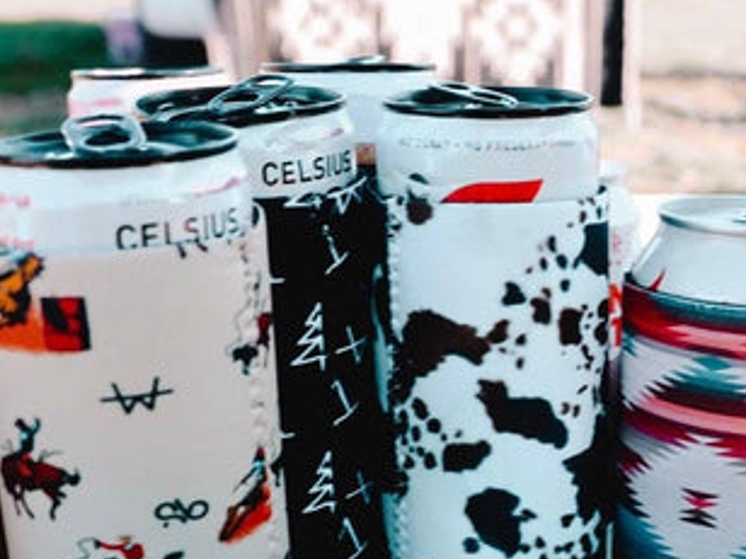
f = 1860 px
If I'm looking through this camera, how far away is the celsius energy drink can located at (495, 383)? around 18.9 inches
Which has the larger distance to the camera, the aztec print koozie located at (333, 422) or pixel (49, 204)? the aztec print koozie located at (333, 422)
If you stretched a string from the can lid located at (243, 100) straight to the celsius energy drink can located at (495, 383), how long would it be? around 3.8 inches
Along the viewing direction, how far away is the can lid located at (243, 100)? around 18.9 inches
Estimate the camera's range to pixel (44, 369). around 16.0 inches
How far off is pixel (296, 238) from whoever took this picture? around 18.4 inches
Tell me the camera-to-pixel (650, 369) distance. around 19.8 inches
